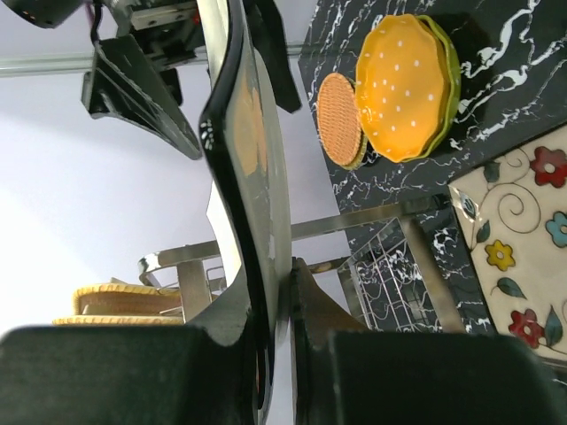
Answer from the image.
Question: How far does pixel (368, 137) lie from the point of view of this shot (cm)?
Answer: I'd estimate 56.7 cm.

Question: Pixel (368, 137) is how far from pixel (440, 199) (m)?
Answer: approx 0.156 m

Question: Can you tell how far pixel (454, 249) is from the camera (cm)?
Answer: Maybe 47.8 cm.

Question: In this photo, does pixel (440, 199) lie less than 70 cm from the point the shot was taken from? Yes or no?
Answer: yes

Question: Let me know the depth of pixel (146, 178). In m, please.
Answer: Approximately 0.769 m.

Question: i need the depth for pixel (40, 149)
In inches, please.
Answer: Around 29.2 in.

